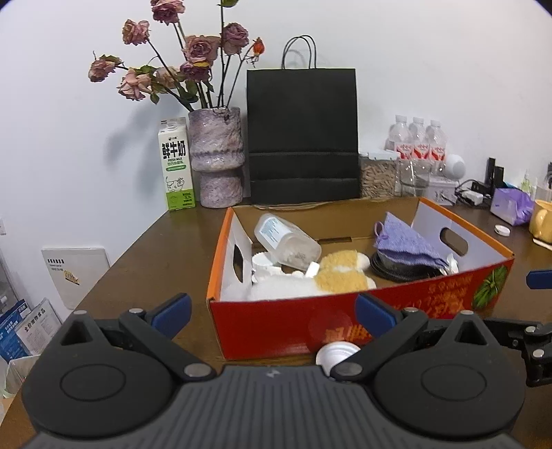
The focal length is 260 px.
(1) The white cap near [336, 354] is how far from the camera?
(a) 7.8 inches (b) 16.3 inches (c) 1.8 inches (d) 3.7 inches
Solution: (a)
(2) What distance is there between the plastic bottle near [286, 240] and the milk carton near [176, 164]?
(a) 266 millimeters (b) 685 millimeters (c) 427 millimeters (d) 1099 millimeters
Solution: (c)
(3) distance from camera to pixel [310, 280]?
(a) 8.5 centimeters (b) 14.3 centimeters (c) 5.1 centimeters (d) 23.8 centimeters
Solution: (d)
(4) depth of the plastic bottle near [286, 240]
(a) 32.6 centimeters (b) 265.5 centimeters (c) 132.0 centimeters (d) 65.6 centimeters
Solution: (a)
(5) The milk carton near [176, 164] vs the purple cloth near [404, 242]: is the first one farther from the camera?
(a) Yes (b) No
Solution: (a)
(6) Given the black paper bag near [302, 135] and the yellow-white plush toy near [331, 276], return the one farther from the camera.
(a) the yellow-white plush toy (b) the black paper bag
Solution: (b)
